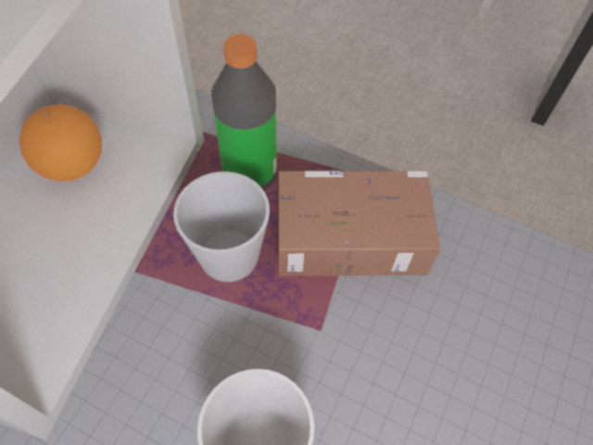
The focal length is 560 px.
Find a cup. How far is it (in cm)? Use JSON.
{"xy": [223, 223], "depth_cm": 61.7}
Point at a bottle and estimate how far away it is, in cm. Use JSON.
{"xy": [246, 113], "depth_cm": 54.0}
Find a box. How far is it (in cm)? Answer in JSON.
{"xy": [356, 223], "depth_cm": 56.9}
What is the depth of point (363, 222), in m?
0.571
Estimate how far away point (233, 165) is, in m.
0.613
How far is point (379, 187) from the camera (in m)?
0.593
